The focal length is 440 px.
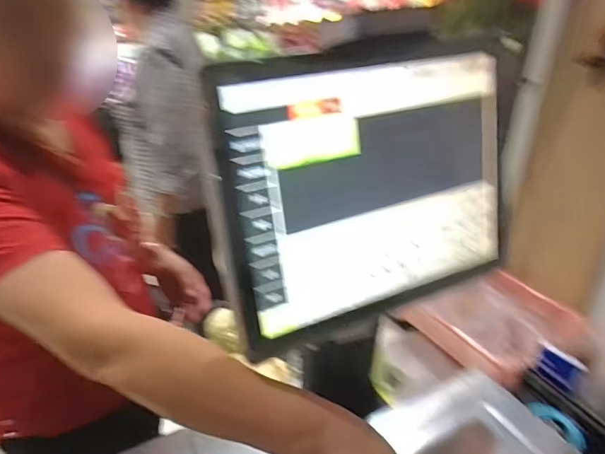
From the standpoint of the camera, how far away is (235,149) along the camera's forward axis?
37.3 cm

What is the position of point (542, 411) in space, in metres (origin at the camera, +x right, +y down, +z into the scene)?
(0.344, 0.267, 0.661)

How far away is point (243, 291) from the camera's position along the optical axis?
0.400 metres

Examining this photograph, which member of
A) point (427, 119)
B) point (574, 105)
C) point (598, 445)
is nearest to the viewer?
point (427, 119)

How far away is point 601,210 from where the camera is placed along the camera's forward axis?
89.3 centimetres

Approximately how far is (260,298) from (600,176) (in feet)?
2.542

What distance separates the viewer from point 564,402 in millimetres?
688

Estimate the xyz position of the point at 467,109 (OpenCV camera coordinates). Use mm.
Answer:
(185, -133, 510)

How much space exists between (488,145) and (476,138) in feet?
0.062

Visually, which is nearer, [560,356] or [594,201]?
[560,356]

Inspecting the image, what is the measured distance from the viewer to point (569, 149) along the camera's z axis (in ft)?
2.966

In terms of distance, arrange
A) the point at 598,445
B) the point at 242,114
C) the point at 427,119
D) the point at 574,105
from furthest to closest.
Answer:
the point at 574,105
the point at 598,445
the point at 427,119
the point at 242,114

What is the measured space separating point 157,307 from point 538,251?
34.06 inches

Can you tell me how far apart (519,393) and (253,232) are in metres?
0.592

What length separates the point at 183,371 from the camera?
38.5 centimetres

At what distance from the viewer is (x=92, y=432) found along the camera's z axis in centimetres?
86.8

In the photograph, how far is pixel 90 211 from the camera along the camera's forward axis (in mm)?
678

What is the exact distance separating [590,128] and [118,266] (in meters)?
0.876

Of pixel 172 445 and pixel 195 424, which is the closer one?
pixel 195 424

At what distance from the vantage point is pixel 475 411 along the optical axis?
2.019 ft

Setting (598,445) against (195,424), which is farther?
(598,445)

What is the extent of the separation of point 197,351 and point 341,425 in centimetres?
14.9

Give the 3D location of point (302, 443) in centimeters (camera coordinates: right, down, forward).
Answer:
(-0.1, 19.5, 39.9)
